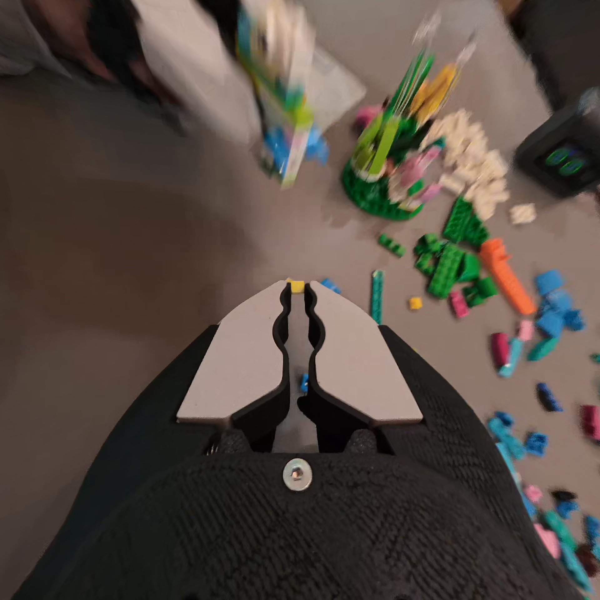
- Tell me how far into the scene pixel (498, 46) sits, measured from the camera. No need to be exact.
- 32 centimetres.
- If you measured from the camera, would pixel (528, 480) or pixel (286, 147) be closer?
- Pixel (286, 147).
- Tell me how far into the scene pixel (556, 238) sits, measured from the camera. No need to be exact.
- 26 centimetres.
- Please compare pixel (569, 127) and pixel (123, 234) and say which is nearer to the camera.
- Pixel (123, 234).
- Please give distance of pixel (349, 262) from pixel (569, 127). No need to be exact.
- 24 centimetres.
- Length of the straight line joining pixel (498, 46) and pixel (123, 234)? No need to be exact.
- 48 centimetres.
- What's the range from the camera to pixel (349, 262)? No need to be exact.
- 20 centimetres.
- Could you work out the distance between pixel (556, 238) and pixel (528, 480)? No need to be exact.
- 23 centimetres.
